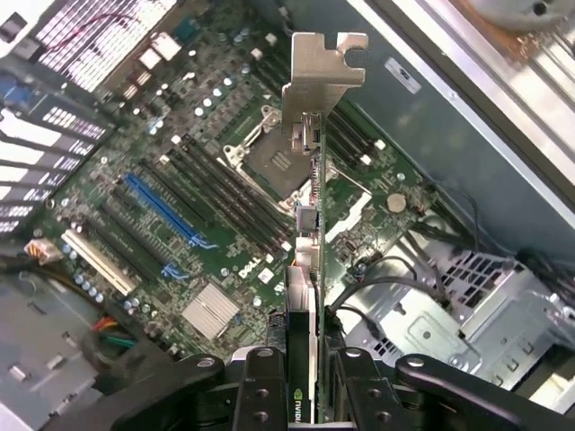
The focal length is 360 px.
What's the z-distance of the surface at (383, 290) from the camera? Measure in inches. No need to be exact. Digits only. 15
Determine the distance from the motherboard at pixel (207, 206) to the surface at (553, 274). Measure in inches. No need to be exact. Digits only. 12
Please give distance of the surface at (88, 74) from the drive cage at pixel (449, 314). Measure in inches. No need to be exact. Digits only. 15
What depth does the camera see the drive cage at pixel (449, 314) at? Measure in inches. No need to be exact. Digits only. 12
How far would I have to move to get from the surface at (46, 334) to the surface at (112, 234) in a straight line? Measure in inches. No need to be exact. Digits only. 4
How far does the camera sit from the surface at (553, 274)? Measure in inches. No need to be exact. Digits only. 11
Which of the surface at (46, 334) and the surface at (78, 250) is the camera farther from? surface at (78, 250)
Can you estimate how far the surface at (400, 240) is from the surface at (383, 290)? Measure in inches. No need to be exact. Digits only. 2
